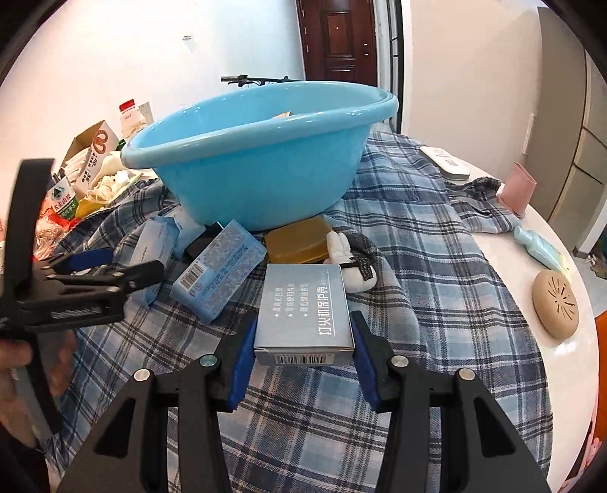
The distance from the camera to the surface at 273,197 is 7.1 inches.
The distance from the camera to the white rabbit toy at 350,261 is 6.9 inches.
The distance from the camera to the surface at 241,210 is 7.4 inches.
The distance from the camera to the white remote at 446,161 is 11.8 inches.
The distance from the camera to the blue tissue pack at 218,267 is 6.7 inches.
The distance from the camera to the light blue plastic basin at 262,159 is 5.7 inches.
